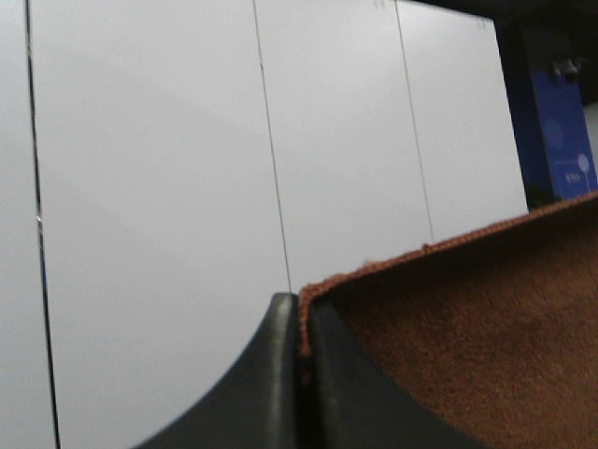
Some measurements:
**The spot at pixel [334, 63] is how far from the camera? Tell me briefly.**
It's roughly 879 mm from the lens.

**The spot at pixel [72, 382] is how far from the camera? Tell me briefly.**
It's roughly 578 mm from the lens.

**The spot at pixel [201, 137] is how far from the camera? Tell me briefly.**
It's roughly 712 mm from the lens.

